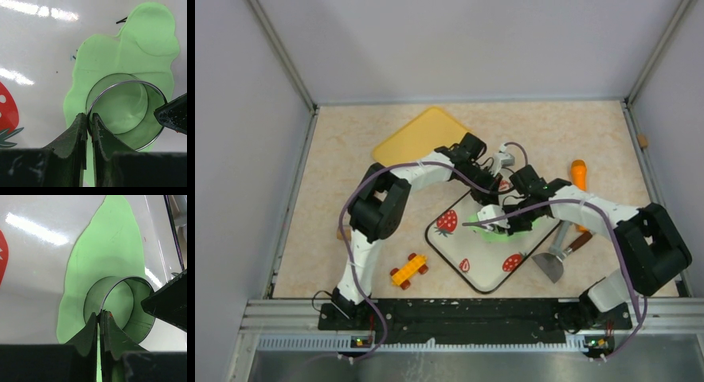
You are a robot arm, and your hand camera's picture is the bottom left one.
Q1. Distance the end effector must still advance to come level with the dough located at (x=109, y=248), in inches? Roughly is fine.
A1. 3

